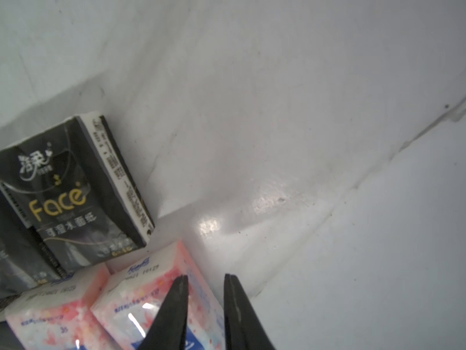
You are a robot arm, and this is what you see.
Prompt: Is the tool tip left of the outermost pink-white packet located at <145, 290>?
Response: Nope

